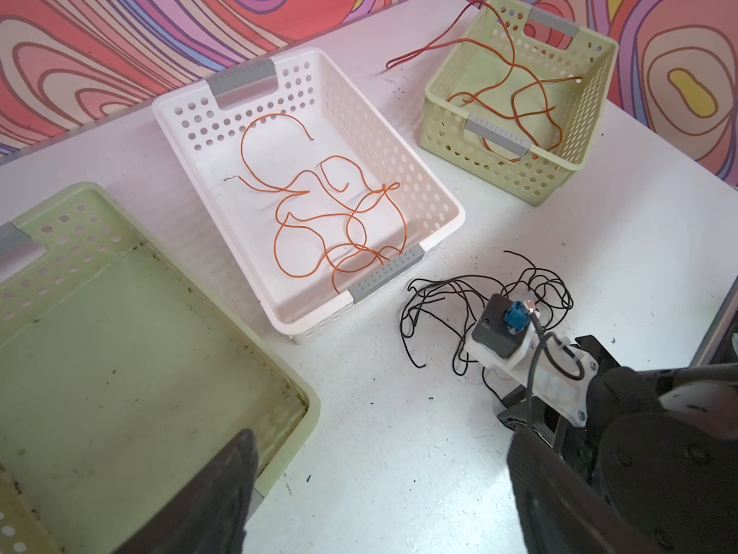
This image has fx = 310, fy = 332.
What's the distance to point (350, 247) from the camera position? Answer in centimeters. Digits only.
37.3
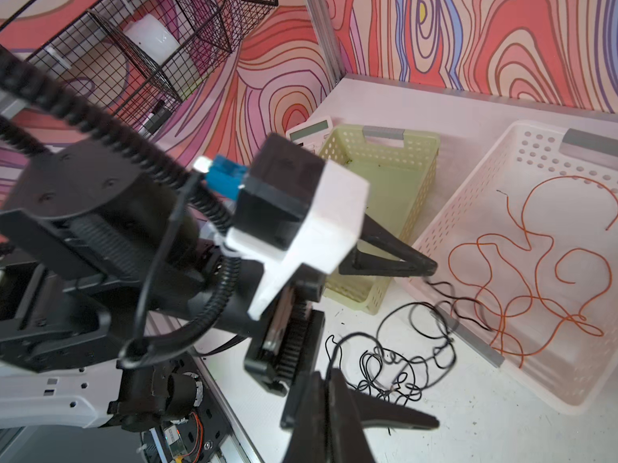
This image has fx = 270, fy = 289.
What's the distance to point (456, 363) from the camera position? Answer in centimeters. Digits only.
34.2
